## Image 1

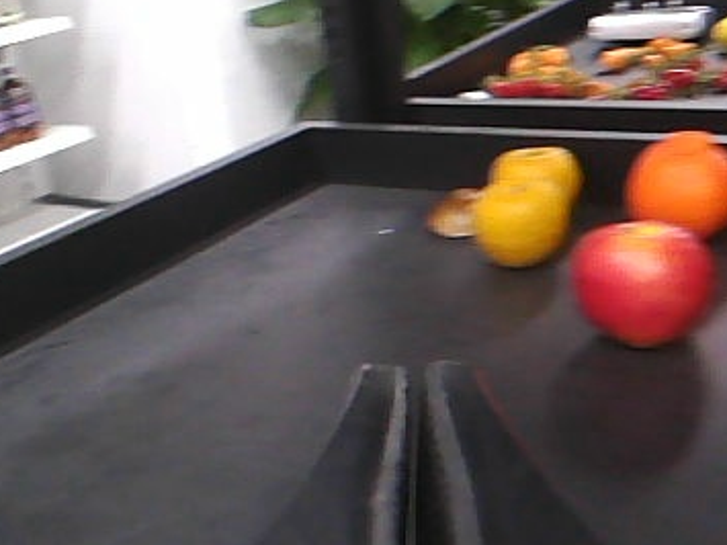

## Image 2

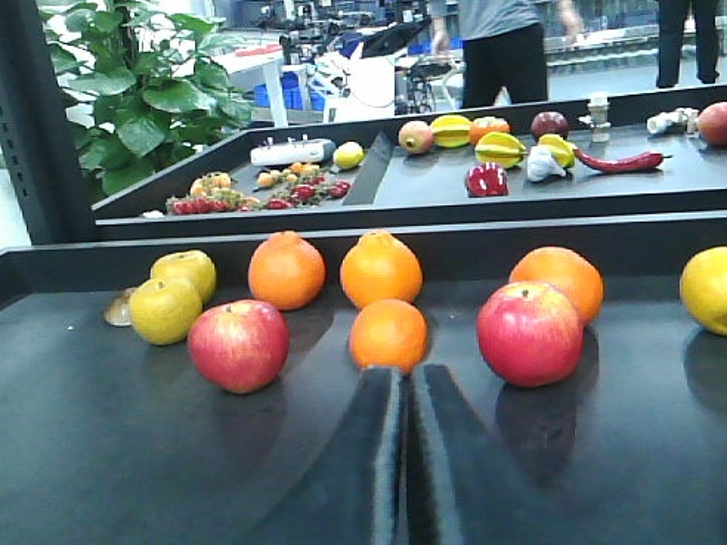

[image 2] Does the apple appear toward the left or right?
Left.
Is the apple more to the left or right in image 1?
Right.
